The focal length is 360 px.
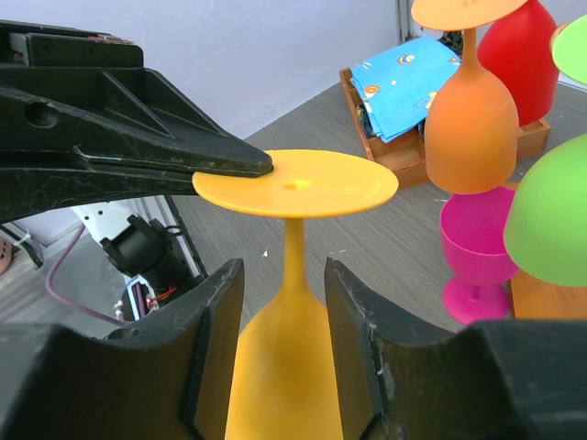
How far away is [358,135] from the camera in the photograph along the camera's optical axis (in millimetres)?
711

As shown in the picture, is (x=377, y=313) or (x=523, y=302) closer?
(x=377, y=313)

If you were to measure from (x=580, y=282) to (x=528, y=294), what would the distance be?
175 millimetres

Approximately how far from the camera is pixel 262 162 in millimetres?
140

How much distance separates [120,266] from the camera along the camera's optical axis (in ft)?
1.647

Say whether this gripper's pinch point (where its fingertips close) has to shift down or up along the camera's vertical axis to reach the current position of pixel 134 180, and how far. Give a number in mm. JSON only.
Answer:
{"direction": "up", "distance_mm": 34}

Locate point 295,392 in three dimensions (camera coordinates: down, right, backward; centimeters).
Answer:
(7.2, 0.3, -15.4)

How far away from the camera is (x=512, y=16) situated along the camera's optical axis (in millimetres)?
315

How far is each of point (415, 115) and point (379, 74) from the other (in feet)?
0.553

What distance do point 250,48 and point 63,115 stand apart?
724 mm

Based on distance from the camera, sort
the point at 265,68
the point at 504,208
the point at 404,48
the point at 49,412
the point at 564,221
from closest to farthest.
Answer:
the point at 49,412 → the point at 564,221 → the point at 504,208 → the point at 404,48 → the point at 265,68

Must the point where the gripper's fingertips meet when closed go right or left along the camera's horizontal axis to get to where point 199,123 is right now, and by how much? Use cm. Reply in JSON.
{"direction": "left", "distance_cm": 3.7}

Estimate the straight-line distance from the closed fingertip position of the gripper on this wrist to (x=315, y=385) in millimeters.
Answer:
52

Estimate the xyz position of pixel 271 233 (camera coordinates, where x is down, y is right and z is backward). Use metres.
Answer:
(0.016, -0.030, -0.623)

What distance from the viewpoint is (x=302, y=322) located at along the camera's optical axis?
15.0cm

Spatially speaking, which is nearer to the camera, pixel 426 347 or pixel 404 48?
pixel 426 347

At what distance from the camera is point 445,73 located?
61.6cm

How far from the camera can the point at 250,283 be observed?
56.5cm

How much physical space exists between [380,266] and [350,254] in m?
0.050

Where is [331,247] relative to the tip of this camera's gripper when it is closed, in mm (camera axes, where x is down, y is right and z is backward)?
(18, 70, -417)

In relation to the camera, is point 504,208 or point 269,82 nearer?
point 504,208

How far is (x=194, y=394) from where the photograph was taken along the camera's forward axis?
0.072 metres

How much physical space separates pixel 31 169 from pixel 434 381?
13.6 centimetres

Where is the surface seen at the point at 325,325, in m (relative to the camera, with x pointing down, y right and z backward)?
(0.044, 0.016, -0.154)

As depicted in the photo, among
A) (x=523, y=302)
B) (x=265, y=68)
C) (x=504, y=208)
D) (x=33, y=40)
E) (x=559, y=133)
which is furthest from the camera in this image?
(x=265, y=68)

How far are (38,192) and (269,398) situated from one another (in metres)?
0.118

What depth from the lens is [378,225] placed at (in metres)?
0.566
